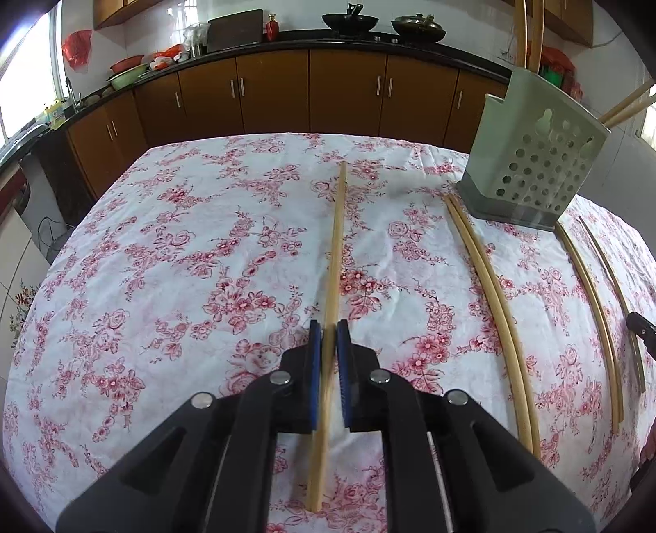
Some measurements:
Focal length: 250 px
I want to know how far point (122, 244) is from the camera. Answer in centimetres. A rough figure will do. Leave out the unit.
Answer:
16
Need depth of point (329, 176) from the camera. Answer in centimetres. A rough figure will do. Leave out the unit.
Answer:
22
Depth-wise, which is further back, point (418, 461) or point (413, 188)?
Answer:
point (413, 188)
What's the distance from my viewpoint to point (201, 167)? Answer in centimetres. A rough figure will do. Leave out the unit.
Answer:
24
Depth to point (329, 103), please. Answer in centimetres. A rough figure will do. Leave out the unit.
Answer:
107
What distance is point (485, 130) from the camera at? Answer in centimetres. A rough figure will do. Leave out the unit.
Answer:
16
